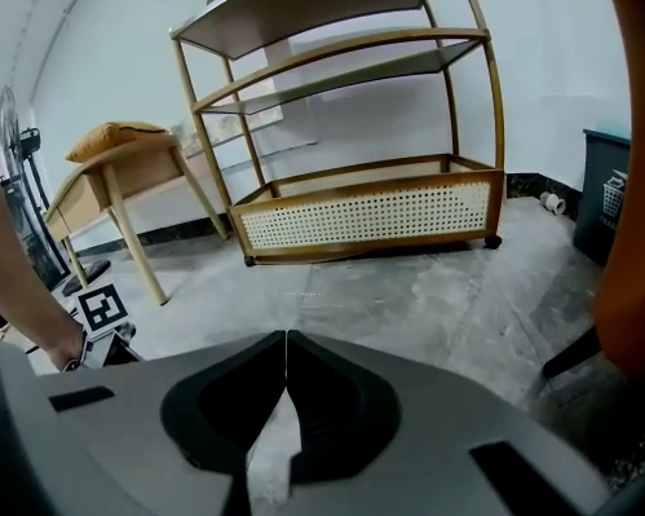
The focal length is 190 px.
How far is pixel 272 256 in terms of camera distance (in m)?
0.523

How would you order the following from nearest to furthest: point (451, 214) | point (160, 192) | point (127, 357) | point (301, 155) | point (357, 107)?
point (127, 357) → point (451, 214) → point (357, 107) → point (301, 155) → point (160, 192)

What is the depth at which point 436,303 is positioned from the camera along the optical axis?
345mm

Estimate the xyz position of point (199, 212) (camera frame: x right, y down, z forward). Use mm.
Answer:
(-582, -211, 802)

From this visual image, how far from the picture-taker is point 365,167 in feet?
1.989

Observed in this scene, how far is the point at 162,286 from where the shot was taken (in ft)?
1.802

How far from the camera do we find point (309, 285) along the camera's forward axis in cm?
45.2

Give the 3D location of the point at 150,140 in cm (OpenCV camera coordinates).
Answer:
(-48.0, -33.1, 36.7)

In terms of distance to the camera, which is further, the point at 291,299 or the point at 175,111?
the point at 175,111

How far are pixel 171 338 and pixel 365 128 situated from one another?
2.640ft

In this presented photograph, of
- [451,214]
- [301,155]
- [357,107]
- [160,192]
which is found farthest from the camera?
[160,192]

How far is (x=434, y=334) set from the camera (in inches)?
11.66

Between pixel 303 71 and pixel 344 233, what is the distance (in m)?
0.535

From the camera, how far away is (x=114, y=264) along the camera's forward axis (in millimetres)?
844

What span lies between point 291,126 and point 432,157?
1.556 ft

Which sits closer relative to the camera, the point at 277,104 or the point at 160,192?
the point at 277,104

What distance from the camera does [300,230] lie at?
17.97 inches

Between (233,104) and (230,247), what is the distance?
0.501 metres

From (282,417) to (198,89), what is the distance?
119.4 cm

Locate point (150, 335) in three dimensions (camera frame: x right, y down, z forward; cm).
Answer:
(-41.3, 20.6, 36.2)

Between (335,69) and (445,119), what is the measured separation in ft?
1.262

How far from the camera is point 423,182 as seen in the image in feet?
1.162
